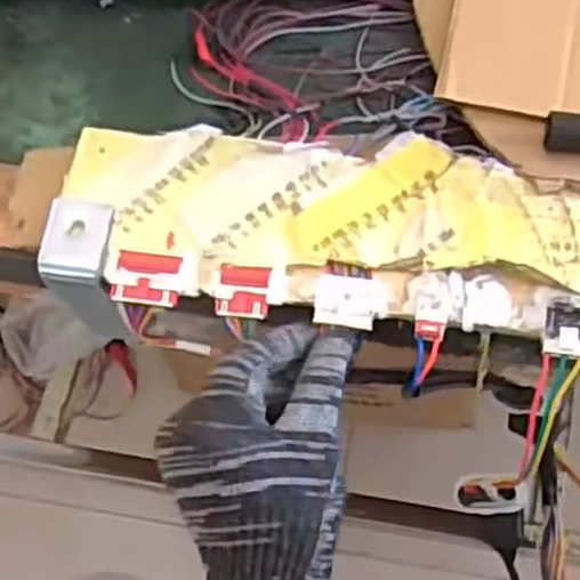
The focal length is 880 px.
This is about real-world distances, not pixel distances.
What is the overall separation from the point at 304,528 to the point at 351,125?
20.4cm

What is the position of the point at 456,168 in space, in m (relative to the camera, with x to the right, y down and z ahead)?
(0.081, -0.058, 0.430)

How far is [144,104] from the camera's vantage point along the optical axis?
1.614 feet

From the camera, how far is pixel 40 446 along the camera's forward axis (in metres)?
0.981

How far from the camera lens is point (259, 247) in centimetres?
42.5

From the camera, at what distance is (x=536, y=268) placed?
403 mm

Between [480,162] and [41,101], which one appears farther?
[41,101]

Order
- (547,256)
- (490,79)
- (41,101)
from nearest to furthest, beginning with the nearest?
(547,256)
(490,79)
(41,101)

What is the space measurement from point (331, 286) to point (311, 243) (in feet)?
0.079

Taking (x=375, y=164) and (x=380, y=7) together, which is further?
(x=380, y=7)

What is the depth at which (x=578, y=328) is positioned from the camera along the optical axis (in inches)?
15.26

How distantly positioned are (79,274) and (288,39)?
176 mm

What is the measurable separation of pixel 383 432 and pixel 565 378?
0.766m

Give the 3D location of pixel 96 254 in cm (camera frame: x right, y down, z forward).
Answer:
(-9.3, -1.6, 43.3)

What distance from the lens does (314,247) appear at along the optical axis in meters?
0.423

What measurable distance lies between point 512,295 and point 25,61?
29.9 cm

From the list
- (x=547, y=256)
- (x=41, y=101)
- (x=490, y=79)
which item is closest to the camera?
(x=547, y=256)

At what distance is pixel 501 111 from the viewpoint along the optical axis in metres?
0.443

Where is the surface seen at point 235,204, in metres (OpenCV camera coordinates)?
(-0.026, -0.040, 0.434)

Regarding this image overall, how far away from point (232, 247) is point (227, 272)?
0.013 metres

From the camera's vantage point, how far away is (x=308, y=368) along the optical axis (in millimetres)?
395

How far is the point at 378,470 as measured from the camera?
3.764 ft

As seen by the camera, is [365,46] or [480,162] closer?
[480,162]
